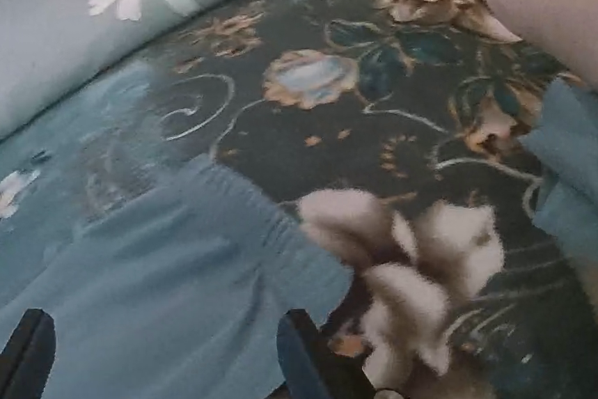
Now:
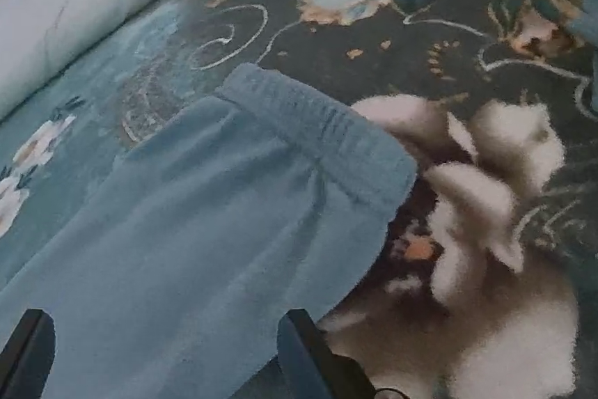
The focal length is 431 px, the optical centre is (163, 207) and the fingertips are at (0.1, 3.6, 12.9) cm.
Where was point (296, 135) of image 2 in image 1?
[240, 237]
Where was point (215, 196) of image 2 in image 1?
[162, 284]
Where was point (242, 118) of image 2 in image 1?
[193, 212]
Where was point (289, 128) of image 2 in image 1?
[235, 229]
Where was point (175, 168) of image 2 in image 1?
[128, 251]
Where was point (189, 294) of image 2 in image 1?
[134, 375]
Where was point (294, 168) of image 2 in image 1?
[236, 268]
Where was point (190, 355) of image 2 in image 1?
out of view
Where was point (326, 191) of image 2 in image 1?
[263, 295]
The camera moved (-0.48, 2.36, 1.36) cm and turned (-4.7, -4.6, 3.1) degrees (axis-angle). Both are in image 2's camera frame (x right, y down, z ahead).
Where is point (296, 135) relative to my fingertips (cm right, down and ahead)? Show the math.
In image 1: (240, 237)
Lens distortion: small
Corrected for the turn = (240, 237) rotated by (4.7, 4.6, -3.1) degrees = (277, 197)
Disparity in y = 197 − 135 = 62 px
Pixels from centre = 197 − 207 = -10 px
Depth = (focal length × move down − pixels from centre × move ahead) / disparity = (431 × 2.36 − (-10) × 1.36) / 62 = (1017.16 − (-13.6)) / 62 = 1030.76 / 62 = 16.6 cm
Right of the camera ≈ 5.3 cm
Down from the camera ≈ -2.9 cm
Offset = (right, down, depth) − fingertips = (5.3, -2.9, 16.6) − (0.1, 3.6, 12.9) = (5.2, -6.5, 3.7) cm
Is that point where the fingertips would close? no
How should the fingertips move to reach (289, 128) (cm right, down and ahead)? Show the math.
In image 1: (235, 229)
Lens distortion: small
Corrected for the turn = (235, 229) rotated by (4.7, 4.6, -3.1) degrees = (271, 189)
Disparity in y = 189 − 128 = 61 px
Pixels from centre = 189 − 207 = -18 px
Depth = (focal length × move down − pixels from centre × move ahead) / disparity = (431 × 2.36 − (-18) × 1.36) / 61 = (1017.16 − (-24.48)) / 61 = 1041.64 / 61 = 17.1 cm
Right of the camera ≈ 5.2 cm
Down from the camera ≈ -3.3 cm
Offset = (right, down, depth) − fingertips = (5.2, -3.3, 17.1) − (0.1, 3.6, 12.9) = (5.1, -6.9, 4.2) cm
Is that point where the fingertips would close? no
